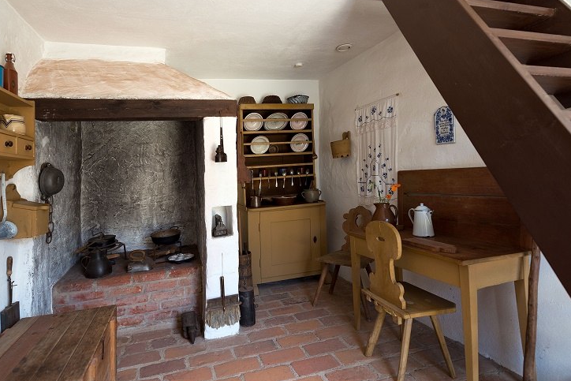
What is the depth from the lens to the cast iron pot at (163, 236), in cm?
340.2
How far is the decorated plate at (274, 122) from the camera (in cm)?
396.5
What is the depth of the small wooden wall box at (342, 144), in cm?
368.9
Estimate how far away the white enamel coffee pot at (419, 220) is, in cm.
233.6
